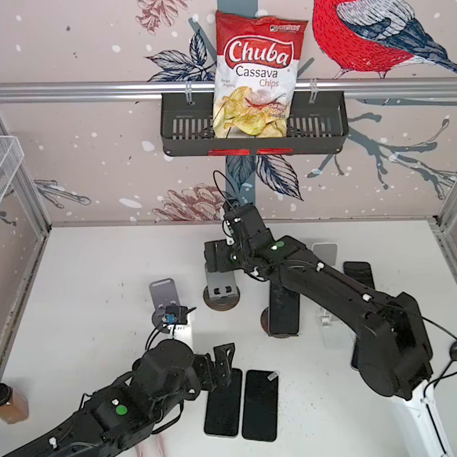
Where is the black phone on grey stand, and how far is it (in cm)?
(260, 414), 87.7 cm
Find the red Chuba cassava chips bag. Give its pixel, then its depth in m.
(252, 95), 0.874 m
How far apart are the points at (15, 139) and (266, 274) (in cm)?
63.3
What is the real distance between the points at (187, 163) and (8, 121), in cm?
44.4
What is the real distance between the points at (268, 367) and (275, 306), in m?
0.137
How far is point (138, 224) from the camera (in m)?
1.271
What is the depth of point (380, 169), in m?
1.159
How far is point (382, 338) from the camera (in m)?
0.561
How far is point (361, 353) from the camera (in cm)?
59.2
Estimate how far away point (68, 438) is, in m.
0.516
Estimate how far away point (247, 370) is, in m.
0.933
